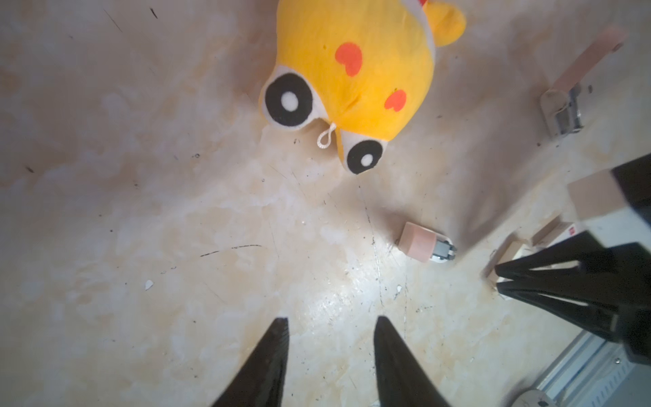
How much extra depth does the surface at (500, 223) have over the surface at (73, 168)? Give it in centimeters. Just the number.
11.1

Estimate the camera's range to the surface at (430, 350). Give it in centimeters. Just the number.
26.0

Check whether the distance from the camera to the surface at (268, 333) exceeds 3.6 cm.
Yes.

